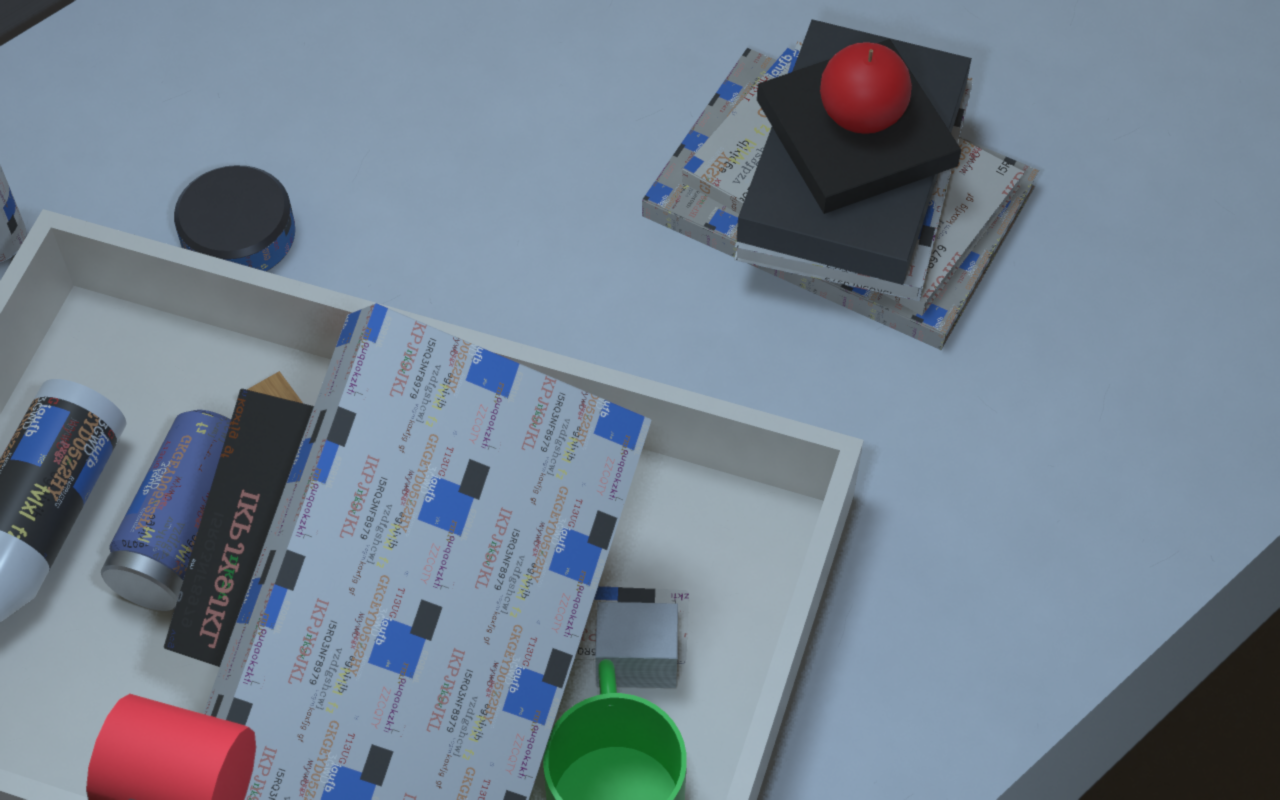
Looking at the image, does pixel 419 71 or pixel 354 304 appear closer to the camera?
pixel 354 304

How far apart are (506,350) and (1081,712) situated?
17.71 inches

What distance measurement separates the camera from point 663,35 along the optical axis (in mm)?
1701

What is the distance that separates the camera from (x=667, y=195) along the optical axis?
1.59 meters

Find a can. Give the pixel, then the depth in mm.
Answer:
[236,217], 1563 mm

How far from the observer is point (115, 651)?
4.650ft

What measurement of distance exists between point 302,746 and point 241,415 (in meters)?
0.23

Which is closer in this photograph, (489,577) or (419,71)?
(489,577)

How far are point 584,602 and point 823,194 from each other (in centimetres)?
37.6

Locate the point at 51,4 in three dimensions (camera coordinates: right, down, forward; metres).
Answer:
(-0.484, -0.325, 1.766)

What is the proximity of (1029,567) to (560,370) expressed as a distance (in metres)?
0.34

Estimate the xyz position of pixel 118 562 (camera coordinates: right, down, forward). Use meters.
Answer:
(-0.337, 0.105, 1.390)

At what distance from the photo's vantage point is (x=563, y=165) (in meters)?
1.63

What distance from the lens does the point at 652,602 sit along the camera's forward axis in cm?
143.6

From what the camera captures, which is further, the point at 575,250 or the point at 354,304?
the point at 575,250

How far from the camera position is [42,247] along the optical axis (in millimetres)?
1505

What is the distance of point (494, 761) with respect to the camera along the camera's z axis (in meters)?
1.24

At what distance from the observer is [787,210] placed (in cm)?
150.7

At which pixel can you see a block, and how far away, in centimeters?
(638, 642), 136.9 centimeters
